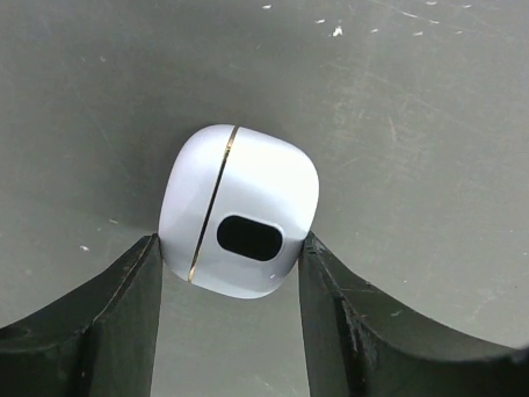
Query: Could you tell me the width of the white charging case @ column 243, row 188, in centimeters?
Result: 4.4 cm.
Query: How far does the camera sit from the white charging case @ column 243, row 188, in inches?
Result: 5.1 in.
